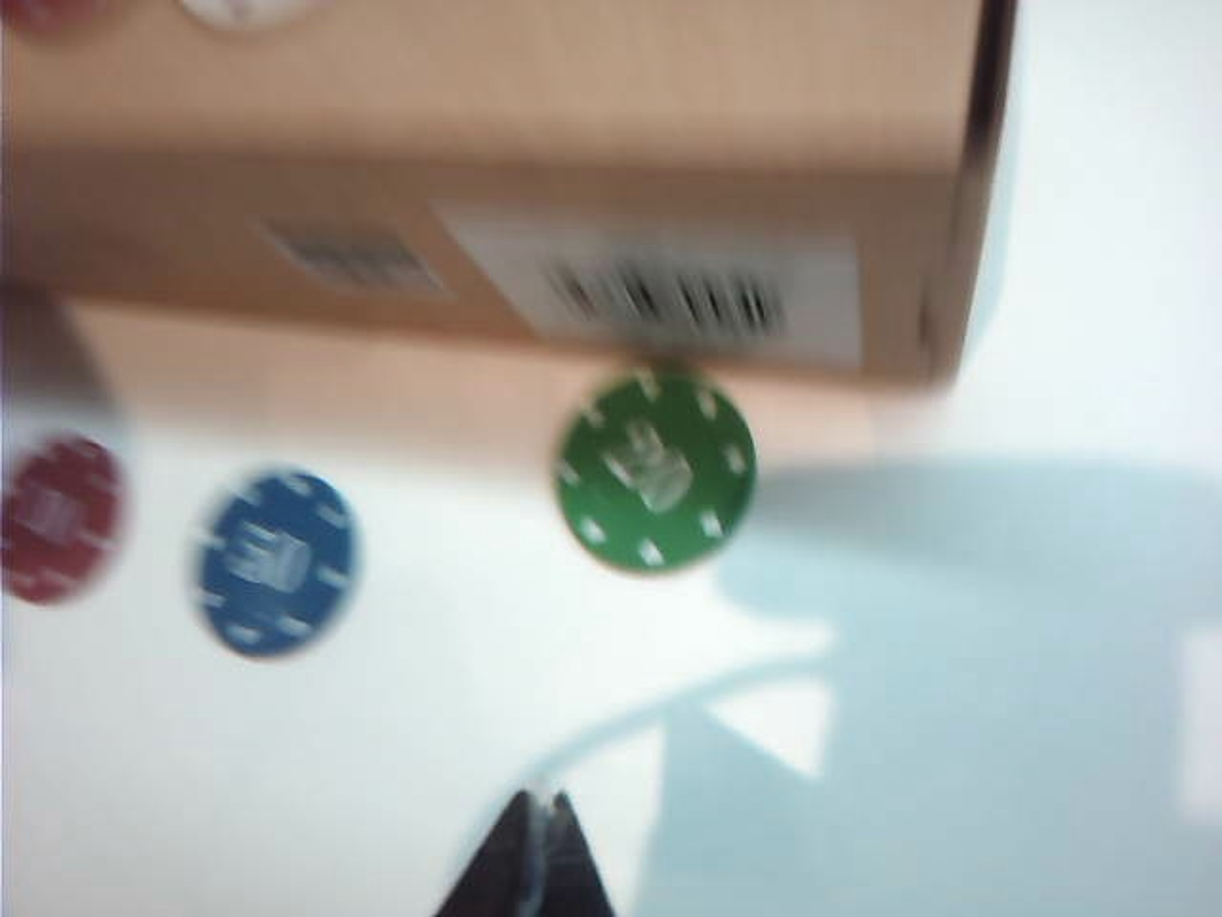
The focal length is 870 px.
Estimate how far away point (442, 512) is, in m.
0.168
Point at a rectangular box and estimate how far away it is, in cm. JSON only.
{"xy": [573, 153], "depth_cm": 10.3}
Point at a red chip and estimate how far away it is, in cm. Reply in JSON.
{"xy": [60, 518], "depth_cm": 19.4}
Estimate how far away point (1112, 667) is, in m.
0.131
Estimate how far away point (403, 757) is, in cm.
16.1
